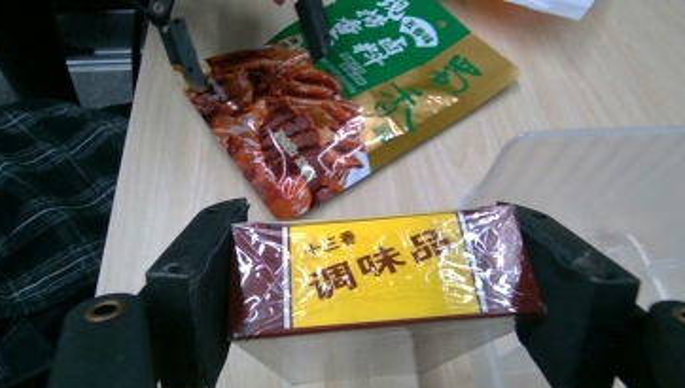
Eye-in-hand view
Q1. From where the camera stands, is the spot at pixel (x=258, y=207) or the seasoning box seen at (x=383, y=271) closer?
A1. seasoning box seen at (x=383, y=271)

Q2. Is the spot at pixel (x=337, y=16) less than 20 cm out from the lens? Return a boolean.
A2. false

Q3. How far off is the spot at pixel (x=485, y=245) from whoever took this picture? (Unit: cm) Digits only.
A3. 8.0

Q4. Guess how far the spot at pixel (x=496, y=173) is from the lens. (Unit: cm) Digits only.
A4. 21.2

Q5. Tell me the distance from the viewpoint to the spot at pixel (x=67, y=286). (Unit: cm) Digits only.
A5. 26.5

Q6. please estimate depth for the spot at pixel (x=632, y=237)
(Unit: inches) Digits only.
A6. 10.8

